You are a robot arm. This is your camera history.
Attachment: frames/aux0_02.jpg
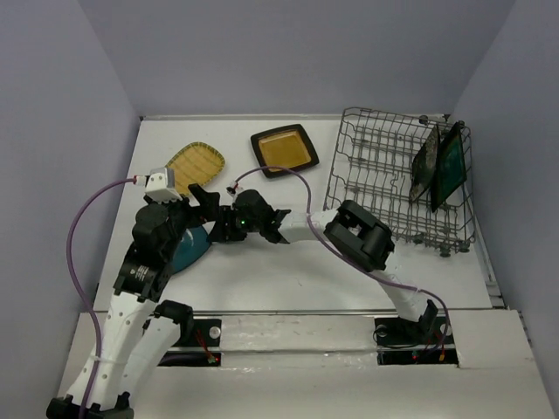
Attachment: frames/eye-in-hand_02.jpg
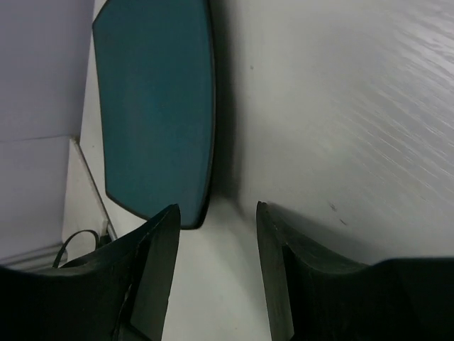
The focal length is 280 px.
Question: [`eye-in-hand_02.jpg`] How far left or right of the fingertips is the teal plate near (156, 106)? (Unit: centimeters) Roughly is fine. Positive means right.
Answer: -5

